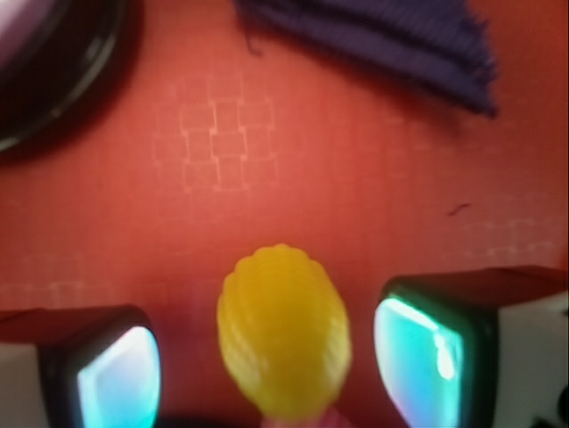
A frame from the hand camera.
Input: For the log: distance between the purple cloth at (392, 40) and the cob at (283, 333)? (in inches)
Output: It comes to 3.0 in.
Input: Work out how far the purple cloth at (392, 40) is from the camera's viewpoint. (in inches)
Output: 2.9 in, roughly.
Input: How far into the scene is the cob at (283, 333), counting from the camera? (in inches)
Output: Maybe 2.3 in.
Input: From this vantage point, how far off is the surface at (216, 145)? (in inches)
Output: It's about 3.3 in away.
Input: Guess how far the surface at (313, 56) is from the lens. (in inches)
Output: About 3.4 in.
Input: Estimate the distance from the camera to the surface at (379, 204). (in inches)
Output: 3.4 in.
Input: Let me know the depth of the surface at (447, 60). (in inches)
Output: Close to 2.8 in.
